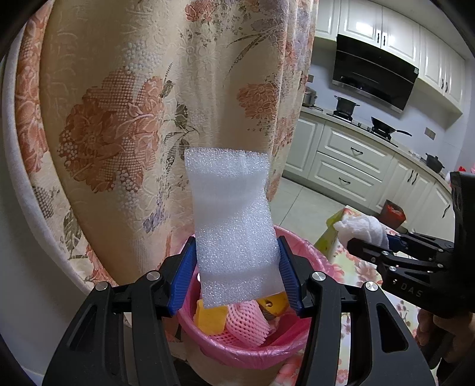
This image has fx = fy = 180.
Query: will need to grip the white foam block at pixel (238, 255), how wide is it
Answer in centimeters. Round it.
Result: About 5 cm
